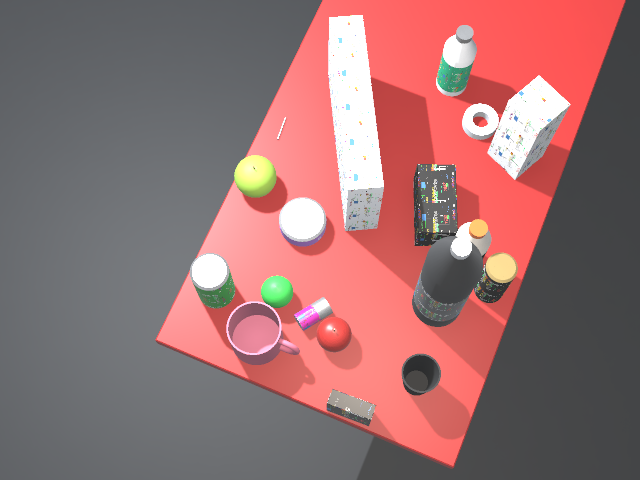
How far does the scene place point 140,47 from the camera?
2.827 metres

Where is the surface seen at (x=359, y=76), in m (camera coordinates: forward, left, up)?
(1.579, -0.067, 0.276)

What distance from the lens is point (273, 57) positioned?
281.6 cm

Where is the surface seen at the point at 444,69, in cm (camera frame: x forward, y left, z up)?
(171.7, -22.9, 31.3)

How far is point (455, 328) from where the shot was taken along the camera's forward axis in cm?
164.1

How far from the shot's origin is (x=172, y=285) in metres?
2.582

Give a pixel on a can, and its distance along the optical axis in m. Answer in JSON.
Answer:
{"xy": [212, 280], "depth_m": 1.542}

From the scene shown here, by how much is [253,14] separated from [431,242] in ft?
4.722

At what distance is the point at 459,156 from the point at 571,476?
1.087 metres

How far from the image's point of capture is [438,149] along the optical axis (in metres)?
1.753

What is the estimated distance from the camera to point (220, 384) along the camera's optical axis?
2492 mm

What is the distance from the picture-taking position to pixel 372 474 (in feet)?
7.924

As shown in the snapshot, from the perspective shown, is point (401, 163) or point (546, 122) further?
point (401, 163)

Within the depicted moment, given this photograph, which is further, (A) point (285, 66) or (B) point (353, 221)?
(A) point (285, 66)

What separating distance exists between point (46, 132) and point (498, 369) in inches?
57.42

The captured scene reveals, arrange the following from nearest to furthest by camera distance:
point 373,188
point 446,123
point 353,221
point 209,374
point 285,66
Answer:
point 373,188 < point 353,221 < point 446,123 < point 209,374 < point 285,66

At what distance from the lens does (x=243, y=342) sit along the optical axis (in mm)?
1628

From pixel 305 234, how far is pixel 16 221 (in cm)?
128.9
